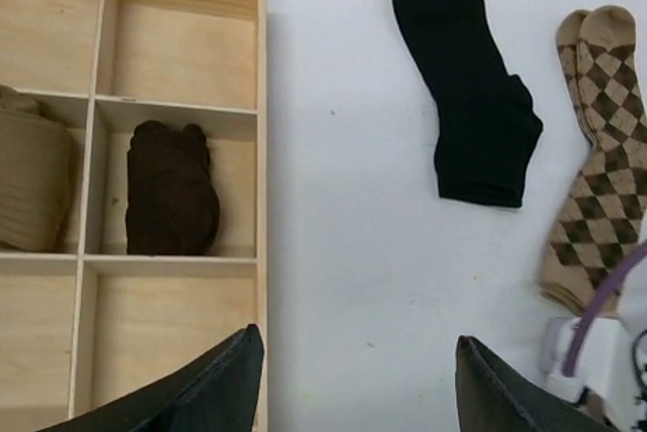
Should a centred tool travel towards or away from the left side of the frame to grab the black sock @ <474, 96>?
away from
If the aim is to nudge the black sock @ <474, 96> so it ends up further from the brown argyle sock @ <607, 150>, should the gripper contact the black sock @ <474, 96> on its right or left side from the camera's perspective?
right
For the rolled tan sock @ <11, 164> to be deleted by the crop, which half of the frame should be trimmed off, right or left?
left
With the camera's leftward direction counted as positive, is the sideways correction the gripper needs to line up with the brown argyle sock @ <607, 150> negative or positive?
negative
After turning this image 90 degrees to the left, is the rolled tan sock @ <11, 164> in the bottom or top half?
bottom
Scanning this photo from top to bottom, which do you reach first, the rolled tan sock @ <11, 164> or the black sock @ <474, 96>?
the black sock
